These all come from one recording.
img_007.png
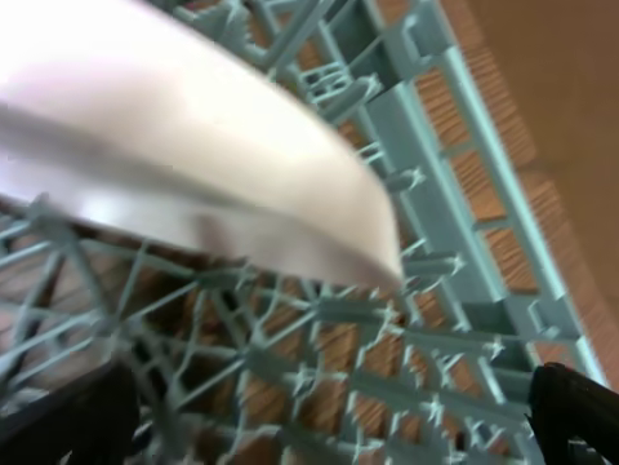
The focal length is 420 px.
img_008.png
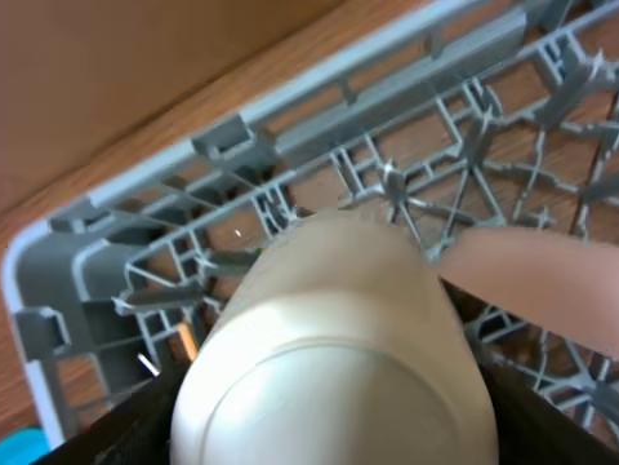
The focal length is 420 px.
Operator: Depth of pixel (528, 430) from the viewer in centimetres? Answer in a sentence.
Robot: The depth is 6.4 cm.
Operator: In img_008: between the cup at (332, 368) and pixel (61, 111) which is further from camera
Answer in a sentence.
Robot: It's pixel (61, 111).
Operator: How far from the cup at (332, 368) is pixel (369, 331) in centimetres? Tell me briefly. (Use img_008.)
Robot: Close to 0.8 cm.
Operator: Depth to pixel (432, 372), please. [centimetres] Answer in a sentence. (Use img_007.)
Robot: It's about 30.3 cm away.
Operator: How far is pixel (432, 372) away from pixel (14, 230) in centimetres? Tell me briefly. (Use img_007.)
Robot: roughly 27.2 cm
